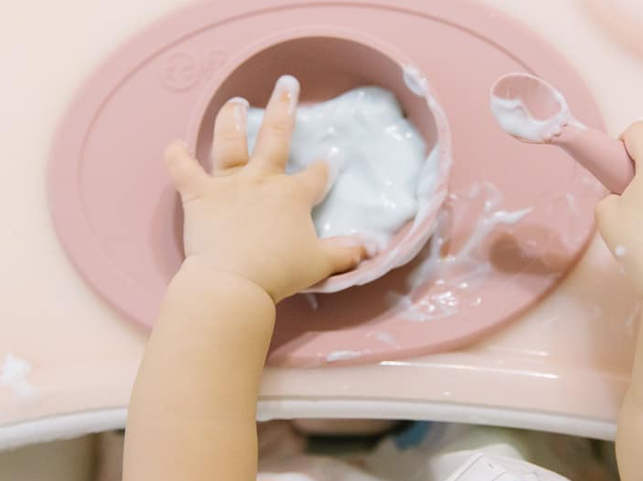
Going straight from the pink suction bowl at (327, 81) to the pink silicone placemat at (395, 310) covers 0.09m.
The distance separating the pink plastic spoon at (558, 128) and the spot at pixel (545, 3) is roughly 0.09m.
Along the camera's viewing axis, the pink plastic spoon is 0.40m out.
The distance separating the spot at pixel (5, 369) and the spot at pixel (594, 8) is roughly 0.26m.
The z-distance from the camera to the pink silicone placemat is 0.43m.
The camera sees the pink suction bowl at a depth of 0.46m.
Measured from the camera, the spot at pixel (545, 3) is 0.47m away.
